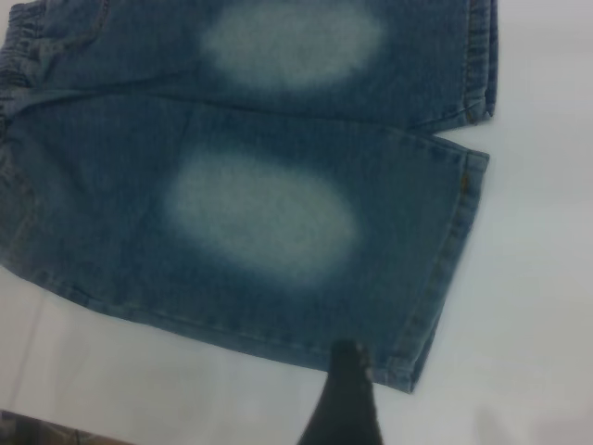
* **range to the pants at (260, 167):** 0.496m
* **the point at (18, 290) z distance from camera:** 0.522m
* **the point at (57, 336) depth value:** 0.498m
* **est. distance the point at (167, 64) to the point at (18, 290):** 0.254m
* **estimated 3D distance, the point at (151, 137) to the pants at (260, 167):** 0.115m
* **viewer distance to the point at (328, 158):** 0.480m
